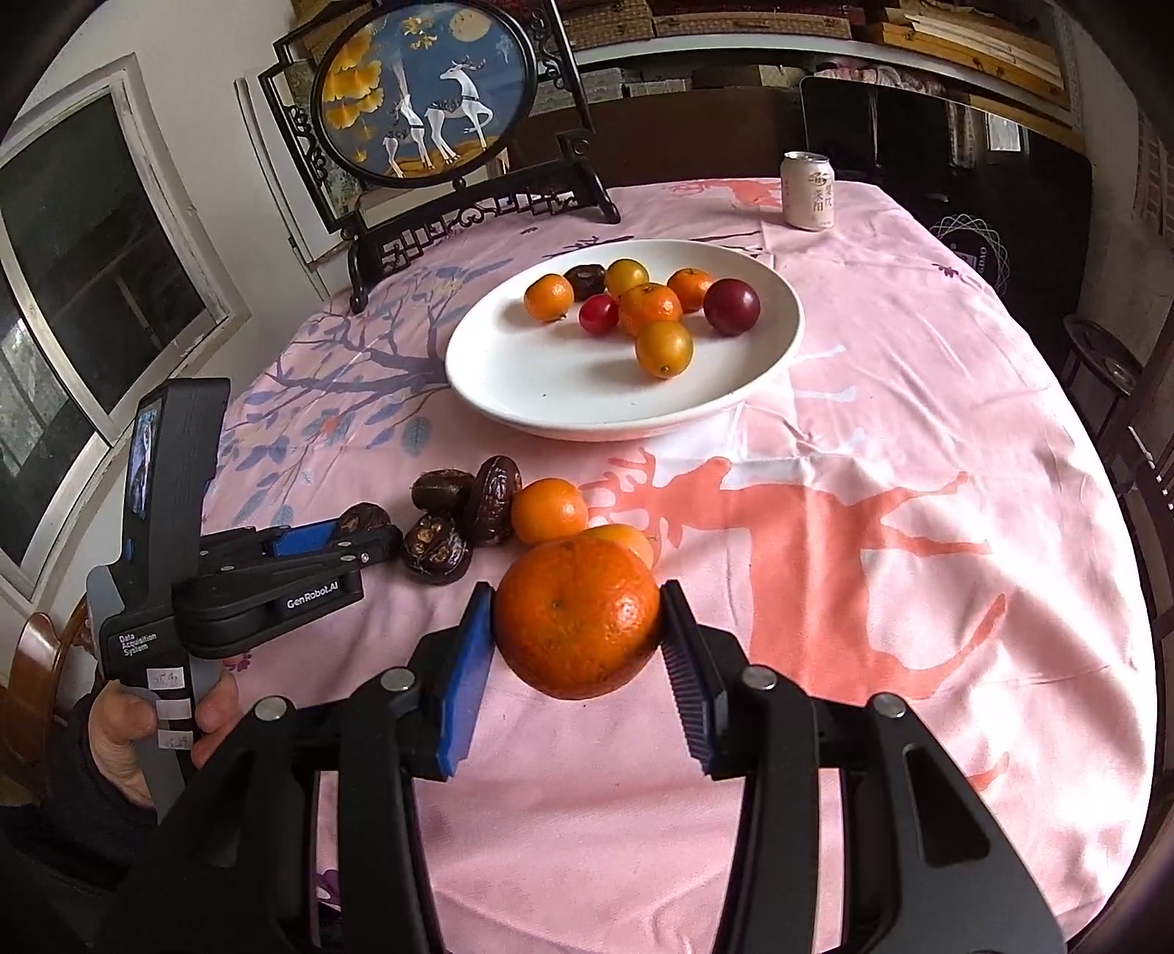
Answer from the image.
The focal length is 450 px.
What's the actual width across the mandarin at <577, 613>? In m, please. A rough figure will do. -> Approximately 0.04 metres.
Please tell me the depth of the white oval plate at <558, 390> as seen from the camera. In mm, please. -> Approximately 301 millimetres.
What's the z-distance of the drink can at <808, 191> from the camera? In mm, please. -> Approximately 382 millimetres.
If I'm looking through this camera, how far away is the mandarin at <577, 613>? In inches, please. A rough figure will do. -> Approximately 4 inches.
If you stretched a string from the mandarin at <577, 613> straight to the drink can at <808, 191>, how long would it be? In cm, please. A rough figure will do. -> Approximately 52 centimetres.
